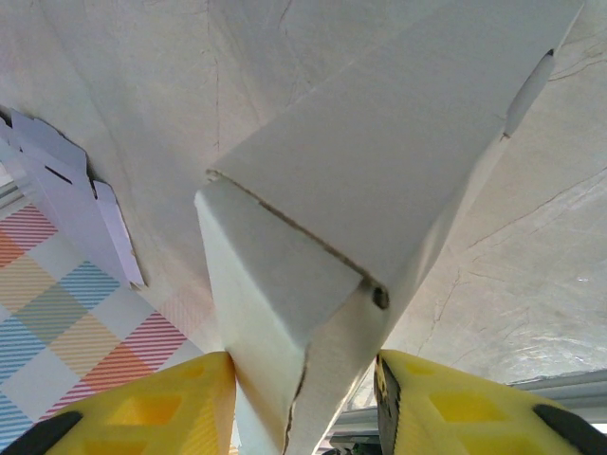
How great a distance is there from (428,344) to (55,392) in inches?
26.42

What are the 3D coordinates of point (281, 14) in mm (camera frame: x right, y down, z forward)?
(-8, -99, 172)

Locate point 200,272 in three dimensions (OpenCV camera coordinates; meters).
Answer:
(-0.117, 0.052, 0.441)

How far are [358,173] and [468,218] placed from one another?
0.136 meters

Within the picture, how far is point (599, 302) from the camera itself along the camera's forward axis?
0.169 metres

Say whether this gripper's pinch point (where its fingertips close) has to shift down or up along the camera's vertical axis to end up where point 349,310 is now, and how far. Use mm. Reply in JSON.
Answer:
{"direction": "up", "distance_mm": 23}

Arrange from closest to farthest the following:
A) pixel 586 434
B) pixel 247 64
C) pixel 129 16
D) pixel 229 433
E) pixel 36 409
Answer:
1. pixel 586 434
2. pixel 229 433
3. pixel 247 64
4. pixel 129 16
5. pixel 36 409

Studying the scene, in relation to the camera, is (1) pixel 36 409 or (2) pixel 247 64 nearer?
(2) pixel 247 64

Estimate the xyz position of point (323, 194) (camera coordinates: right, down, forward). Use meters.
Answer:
(0.004, -0.006, 0.064)

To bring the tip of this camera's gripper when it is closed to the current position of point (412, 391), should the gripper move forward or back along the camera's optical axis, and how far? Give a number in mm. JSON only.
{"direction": "back", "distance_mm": 24}

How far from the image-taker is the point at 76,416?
0.205 feet

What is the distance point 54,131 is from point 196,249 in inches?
8.67

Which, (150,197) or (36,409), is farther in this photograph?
(36,409)

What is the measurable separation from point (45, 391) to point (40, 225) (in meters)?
0.330

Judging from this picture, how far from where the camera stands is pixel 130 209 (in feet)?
1.467

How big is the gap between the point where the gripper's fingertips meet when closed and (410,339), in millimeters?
205

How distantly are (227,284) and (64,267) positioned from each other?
0.817m

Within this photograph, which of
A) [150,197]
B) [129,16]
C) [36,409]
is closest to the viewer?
[129,16]

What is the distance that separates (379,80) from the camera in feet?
0.268

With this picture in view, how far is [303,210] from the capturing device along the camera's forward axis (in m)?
0.062

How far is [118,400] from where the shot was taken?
68 mm

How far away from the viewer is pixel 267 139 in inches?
2.79

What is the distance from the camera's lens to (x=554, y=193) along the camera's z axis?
0.150m

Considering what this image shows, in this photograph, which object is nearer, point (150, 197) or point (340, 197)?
point (340, 197)

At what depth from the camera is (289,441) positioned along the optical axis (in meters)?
0.076

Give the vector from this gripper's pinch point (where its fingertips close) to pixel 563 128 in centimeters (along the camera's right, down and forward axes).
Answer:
(9.5, -7.2, 4.1)

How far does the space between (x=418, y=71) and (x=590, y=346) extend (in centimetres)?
18.4
